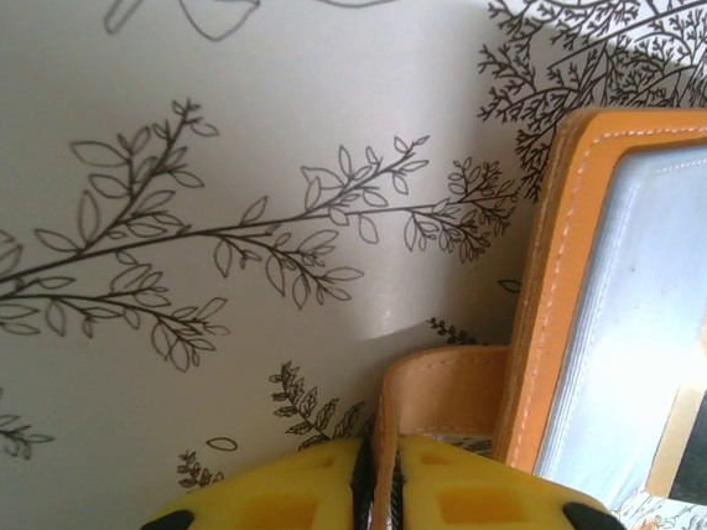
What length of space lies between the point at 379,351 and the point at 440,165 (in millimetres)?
33

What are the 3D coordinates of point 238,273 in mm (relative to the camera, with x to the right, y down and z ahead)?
(-16, 1, 66)

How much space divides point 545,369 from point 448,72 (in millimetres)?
48

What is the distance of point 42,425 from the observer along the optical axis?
2.43 inches

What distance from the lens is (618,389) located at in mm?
91

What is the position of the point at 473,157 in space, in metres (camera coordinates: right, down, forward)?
(0.019, -0.017, 0.078)

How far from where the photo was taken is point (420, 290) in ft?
0.272

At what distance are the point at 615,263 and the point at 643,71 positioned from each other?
1.61 inches

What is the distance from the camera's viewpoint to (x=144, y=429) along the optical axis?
0.225ft

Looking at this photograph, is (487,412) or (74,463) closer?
(74,463)

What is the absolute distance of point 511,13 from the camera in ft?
0.233

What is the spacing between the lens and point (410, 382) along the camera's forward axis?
8.6 cm

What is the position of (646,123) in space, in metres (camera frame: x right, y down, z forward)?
(0.042, -0.020, 0.068)

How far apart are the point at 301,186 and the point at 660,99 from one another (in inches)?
3.01

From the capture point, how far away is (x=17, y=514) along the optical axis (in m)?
0.065

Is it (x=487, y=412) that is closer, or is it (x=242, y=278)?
(x=242, y=278)

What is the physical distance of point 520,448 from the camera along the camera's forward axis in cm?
8.1

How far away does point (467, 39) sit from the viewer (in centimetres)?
6.9

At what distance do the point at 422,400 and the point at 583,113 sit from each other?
0.176 feet

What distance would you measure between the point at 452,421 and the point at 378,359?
0.020m
